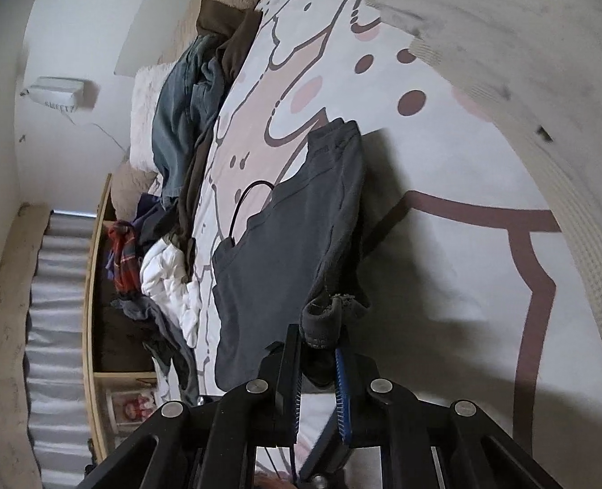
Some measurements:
Point to the cartoon-print bedsheet. (Use absent if it's out of view.)
=> (x=449, y=246)
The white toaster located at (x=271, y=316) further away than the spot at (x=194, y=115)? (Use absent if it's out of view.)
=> absent
Along the viewing direction, how far away is the spot at (x=534, y=378)? I need it in cm. Tell me briefly.
=> Roughly 8.2 centimetres from the viewpoint.
Which is closer to the camera if you compare the spot at (x=94, y=288) and the spot at (x=424, y=73)? Tell me briefly.
=> The spot at (x=424, y=73) is nearer the lens.
